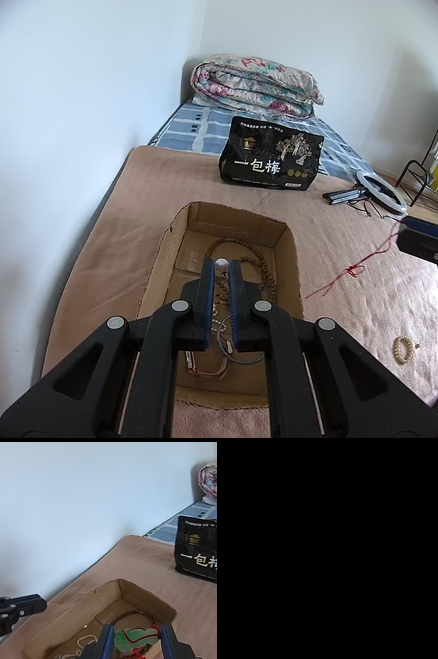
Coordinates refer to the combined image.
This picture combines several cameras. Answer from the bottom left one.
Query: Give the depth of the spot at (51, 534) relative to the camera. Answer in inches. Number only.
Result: 18.3
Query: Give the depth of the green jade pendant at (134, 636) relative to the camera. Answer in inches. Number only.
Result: 4.5
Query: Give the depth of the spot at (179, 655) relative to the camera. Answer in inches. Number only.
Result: 2.9
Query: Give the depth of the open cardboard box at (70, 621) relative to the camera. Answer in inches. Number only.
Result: 13.5
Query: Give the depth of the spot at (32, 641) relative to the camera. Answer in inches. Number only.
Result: 11.5
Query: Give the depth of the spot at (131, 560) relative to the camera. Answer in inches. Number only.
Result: 21.6
